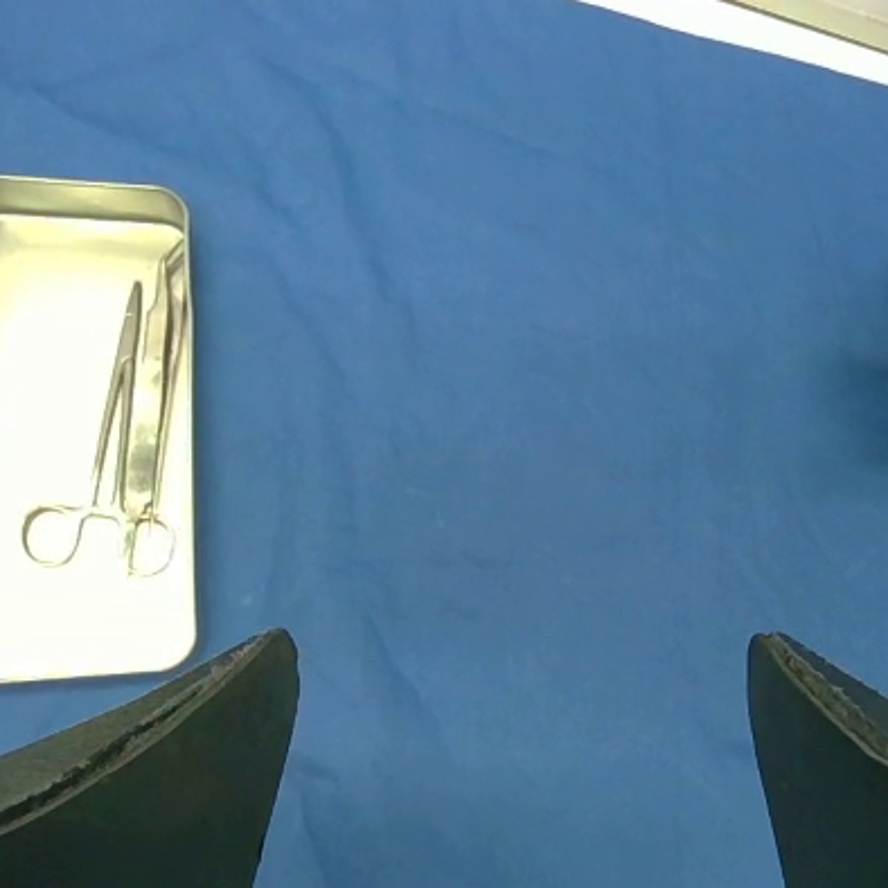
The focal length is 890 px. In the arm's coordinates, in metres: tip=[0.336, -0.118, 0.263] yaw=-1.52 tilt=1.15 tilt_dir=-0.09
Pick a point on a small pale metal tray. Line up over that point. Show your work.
Small pale metal tray: at (50, 255)
Spot straight below the gripper: (377, 716)
Error right in the picture ≈ -0.152 m
Error up in the picture ≈ 0.188 m
Picture right, in the arm's axes = (cos(yaw), sin(yaw)) = (cos(-1.52), sin(-1.52)) = (0.051, -0.999)
Picture up, in the arm's axes = (-sin(yaw), cos(yaw)) = (0.999, 0.051)
Move = error right * picture right + error up * picture up = -0.152 * (0.051, -0.999) + 0.188 * (0.999, 0.051) = (0.180, 0.161) m
Goal = tip + move = (0.336, -0.118) + (0.180, 0.161) = (0.516, 0.043) m
Distance to move = sqrt(0.180^2 + 0.161^2) = 0.241 m
Lined up before moving (within 0.02 m)? 0.241 >= 0.02, so no
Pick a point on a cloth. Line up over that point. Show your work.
Cloth: at (566, 366)
Spot straight below the gripper: (377, 716)
Error right in the picture ≈ 0.081 m
Error up in the picture ≈ 0.170 m
Picture right, in the arm's axes = (cos(yaw), sin(yaw)) = (cos(-1.52), sin(-1.52)) = (0.051, -0.999)
Picture up, in the arm's axes = (-sin(yaw), cos(yaw)) = (0.999, 0.051)
Move = error right * picture right + error up * picture up = 0.081 * (0.051, -0.999) + 0.170 * (0.999, 0.051) = (0.174, -0.072) m
Goal = tip + move = (0.336, -0.118) + (0.174, -0.072) = (0.510, -0.190) m
Distance to move = sqrt(0.174^2 + (-0.072)^2) = 0.188 m
Lined up before moving (within 0.02 m)? 0.188 >= 0.02, so no
